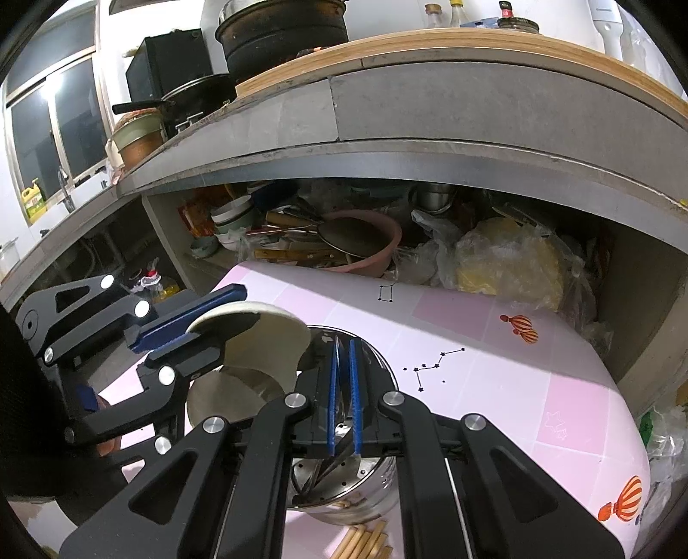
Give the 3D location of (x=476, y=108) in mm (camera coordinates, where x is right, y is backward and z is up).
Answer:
(87, -125, 112)

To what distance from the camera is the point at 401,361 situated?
0.301 metres

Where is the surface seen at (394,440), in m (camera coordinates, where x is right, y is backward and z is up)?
(0.015, -0.066, -0.045)

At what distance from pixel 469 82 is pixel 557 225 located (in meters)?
0.391

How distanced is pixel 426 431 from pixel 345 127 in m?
0.210

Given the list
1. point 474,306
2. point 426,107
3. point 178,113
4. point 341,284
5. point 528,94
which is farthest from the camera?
point 178,113

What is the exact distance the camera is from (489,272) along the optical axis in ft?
1.148

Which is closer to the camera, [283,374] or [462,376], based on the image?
[283,374]

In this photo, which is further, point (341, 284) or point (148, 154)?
point (148, 154)

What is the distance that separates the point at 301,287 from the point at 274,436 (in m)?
0.371

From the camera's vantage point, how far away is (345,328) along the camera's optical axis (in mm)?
353

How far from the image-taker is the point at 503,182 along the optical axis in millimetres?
182

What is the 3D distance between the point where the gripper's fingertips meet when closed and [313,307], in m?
0.267

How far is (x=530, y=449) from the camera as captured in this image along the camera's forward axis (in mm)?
177

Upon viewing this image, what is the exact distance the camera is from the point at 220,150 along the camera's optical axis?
0.288 metres

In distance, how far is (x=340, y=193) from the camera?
0.722 meters

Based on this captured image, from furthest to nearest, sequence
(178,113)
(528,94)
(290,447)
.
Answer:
(178,113) → (528,94) → (290,447)

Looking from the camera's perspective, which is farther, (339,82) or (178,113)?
(178,113)

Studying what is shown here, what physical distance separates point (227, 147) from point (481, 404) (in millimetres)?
422

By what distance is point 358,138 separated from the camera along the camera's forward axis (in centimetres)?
18.8

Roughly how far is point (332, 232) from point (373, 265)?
5.50 inches

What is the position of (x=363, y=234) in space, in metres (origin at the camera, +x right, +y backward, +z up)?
(0.052, -0.597, 0.112)

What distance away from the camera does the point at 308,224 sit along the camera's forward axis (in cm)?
66.6

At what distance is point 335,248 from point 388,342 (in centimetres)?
33.7

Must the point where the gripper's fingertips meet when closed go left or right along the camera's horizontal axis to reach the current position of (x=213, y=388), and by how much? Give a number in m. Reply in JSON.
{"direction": "left", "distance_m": 0.068}

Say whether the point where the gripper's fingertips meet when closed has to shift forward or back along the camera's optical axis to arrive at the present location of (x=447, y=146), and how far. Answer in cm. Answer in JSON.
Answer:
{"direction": "forward", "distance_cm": 2.5}

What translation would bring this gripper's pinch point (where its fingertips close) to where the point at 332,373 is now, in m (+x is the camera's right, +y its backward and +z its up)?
(-0.004, 0.036, 0.004)
